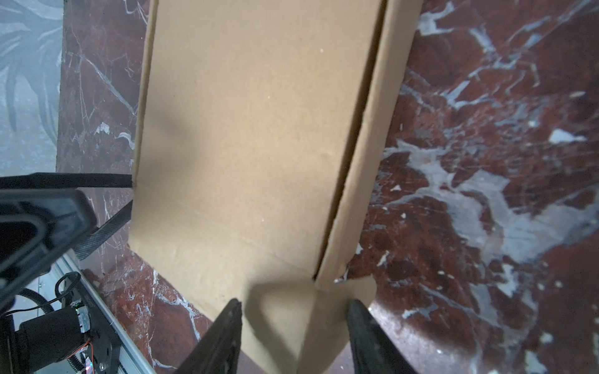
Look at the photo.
Measure how much further back the surface at [169, 300] is relative to the surface at [415, 154].
Answer: 4.6 in.
Measure how much further back the surface at [187, 232] is relative to the paper box at [259, 129].
Answer: 1.1 in.
From where the camera sits, does the surface at [415, 218] lie nearer than the surface at [320, 315]?
Answer: No.
What's the camera depth reading for the surface at [478, 36]?
Answer: 3.7 in.
Quick one: depth of the surface at [483, 75]?
Answer: 3.7 in.
Any idea how far the paper box at [259, 129] is from the surface at [169, 300]?
Answer: 8.6 in.
